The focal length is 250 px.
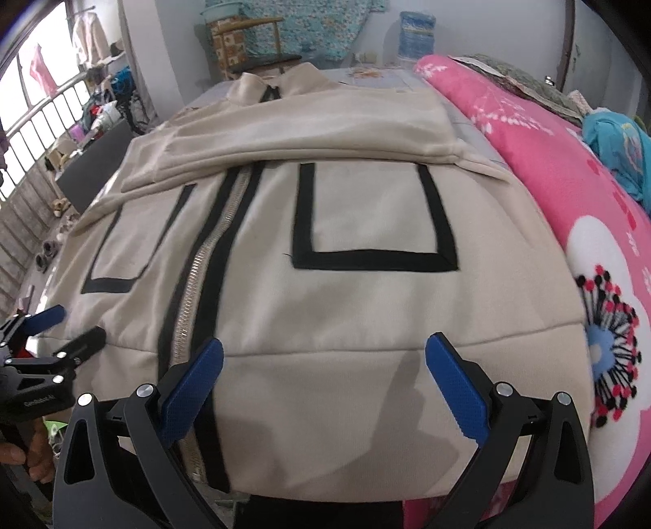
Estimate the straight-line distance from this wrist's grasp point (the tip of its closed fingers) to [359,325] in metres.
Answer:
0.023

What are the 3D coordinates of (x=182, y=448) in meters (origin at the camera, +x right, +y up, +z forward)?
(-0.081, -0.104, 0.101)

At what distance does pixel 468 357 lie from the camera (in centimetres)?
11.8

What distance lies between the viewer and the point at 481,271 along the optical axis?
5.77 inches

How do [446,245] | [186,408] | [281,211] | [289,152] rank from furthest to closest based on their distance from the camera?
[289,152], [281,211], [446,245], [186,408]

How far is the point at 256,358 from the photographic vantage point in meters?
0.133

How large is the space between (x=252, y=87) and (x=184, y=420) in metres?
0.447

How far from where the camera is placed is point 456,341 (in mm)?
125

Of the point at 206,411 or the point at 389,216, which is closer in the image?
the point at 206,411

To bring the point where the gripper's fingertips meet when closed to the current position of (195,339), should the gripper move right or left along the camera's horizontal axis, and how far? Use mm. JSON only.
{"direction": "left", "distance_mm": 76}

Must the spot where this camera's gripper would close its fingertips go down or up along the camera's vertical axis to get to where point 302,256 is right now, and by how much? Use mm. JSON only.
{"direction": "up", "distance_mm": 45}

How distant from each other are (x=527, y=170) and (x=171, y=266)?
0.369 meters

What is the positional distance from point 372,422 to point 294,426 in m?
0.041

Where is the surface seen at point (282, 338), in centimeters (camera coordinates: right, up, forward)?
(-2.3, -4.0, 13.9)

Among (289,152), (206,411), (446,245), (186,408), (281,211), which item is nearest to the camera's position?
(186,408)

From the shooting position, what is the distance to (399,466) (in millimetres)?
94

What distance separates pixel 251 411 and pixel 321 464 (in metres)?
0.048

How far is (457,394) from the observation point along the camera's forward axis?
0.077 metres

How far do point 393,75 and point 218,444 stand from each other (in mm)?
686

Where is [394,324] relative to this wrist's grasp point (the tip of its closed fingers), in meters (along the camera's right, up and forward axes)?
(0.040, 0.005, 0.008)

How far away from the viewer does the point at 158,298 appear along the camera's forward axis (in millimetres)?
144

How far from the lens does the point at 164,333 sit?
0.131m

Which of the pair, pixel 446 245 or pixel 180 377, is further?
pixel 446 245

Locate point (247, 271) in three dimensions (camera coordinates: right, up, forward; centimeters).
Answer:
(-5.0, -0.1, 16.1)

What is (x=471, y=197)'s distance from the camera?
0.184 m
